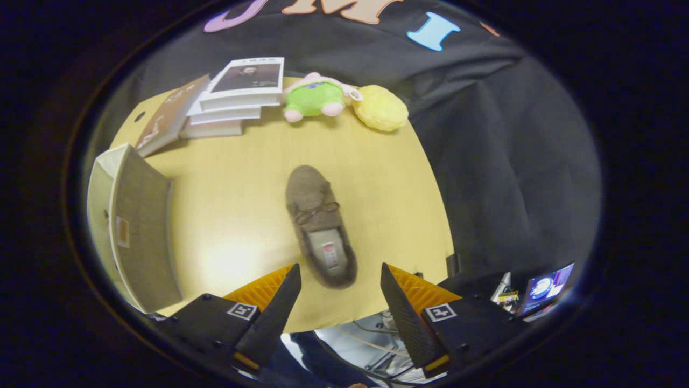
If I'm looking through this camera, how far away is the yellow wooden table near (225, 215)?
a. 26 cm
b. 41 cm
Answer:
a
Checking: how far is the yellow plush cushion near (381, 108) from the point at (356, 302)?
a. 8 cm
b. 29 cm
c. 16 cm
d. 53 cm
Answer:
d
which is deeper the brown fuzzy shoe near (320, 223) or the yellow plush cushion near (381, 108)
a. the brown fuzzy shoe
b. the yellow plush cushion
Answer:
b
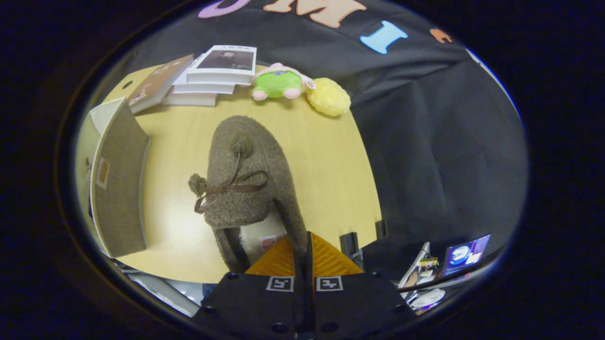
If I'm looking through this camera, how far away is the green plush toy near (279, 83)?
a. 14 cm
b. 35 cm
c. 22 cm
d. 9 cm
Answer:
b
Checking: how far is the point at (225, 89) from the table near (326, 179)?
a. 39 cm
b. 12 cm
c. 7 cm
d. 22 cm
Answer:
a
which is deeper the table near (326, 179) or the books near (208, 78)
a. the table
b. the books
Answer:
a
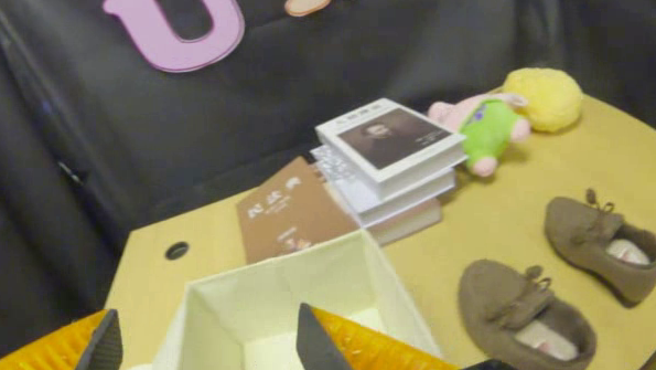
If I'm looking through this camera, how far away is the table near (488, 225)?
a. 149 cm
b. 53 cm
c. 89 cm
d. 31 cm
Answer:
b
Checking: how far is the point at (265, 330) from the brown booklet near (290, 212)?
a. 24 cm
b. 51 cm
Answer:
a
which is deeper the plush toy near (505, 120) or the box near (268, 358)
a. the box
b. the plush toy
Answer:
b
